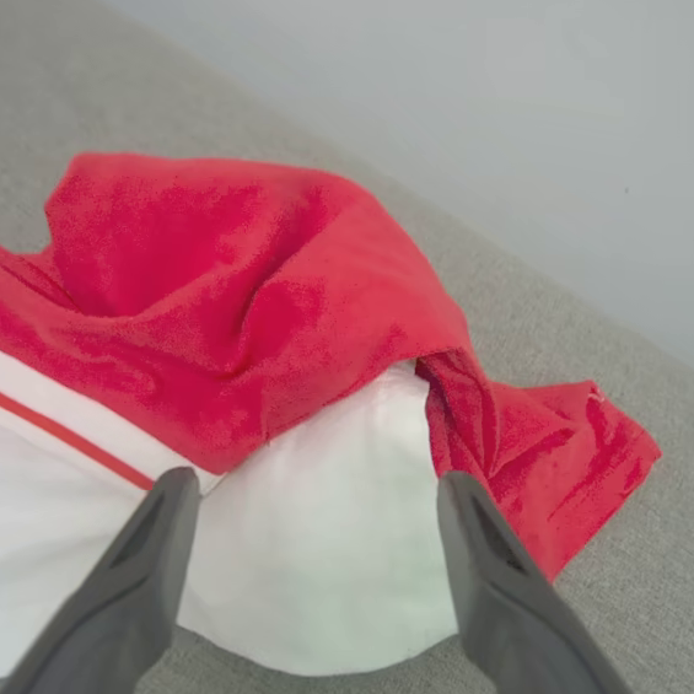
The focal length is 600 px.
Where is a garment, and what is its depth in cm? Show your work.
Location: (225, 334)
Edges: (195, 160), (208, 637)
Apparent span = sqrt((208 - 195)^2 + (637 - 160)^2) = 477 px
True span: about 14.3 cm
Distance = focal length * true span / apparent span = 600 * 14.3 / 477 = 18.0 cm
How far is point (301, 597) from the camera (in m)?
0.16
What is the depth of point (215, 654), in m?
0.19
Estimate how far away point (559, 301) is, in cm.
30.6
